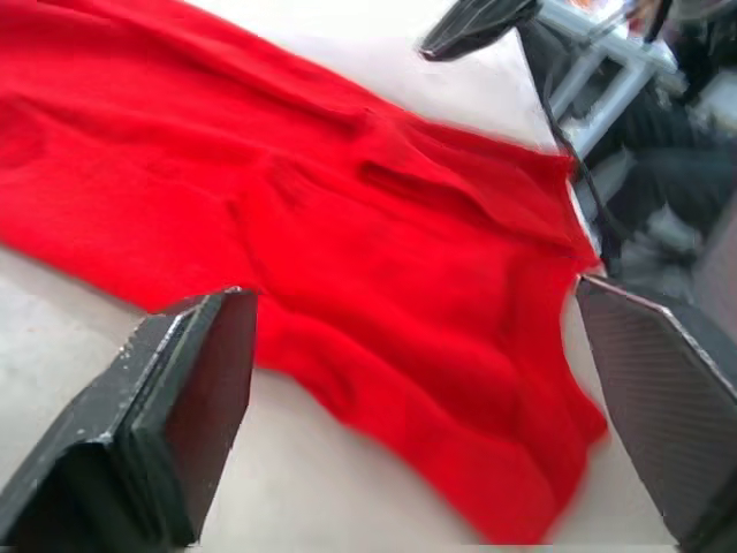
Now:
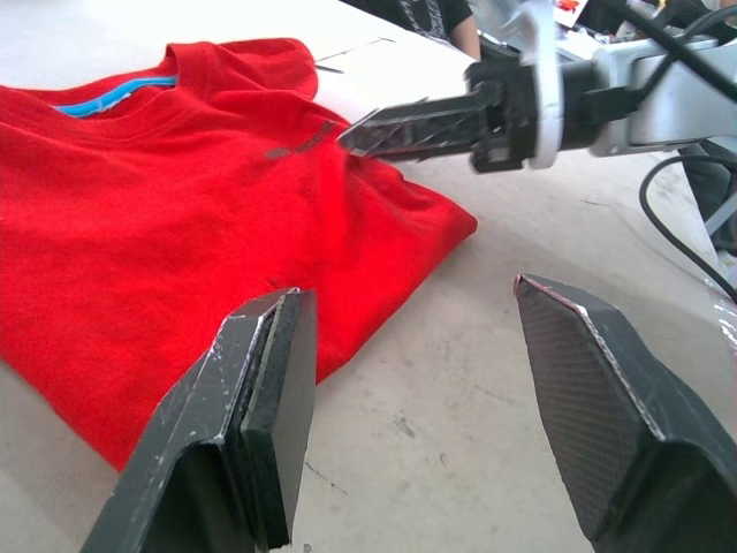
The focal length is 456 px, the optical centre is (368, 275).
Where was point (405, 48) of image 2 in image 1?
out of view
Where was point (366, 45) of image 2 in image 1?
out of view
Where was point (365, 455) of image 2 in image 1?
hidden
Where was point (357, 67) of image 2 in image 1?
out of view
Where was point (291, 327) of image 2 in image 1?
on the gripper
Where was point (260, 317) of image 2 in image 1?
on the gripper
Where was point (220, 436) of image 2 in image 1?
on the gripper
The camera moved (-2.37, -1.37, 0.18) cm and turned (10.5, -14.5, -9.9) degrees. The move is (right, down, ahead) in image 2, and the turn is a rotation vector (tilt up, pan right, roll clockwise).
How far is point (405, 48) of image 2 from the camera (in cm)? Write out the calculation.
In image 1: out of view, so can't triangulate
Estimated depth ≈ 57.9 cm
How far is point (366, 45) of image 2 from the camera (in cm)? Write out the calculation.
In image 1: out of view, so can't triangulate
Estimated depth ≈ 53.9 cm
